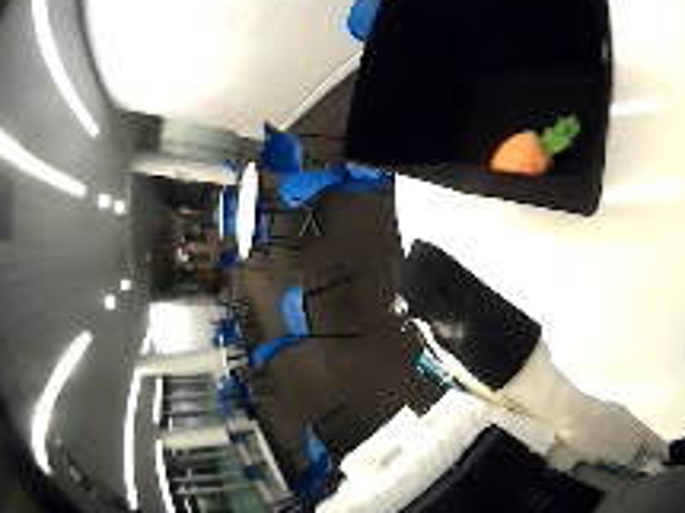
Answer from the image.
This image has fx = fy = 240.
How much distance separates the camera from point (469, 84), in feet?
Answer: 1.1
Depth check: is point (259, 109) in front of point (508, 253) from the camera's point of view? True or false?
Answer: False.
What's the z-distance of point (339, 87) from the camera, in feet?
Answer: 8.2
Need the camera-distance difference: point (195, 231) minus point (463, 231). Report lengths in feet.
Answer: 25.0
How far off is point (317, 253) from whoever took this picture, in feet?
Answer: 8.9
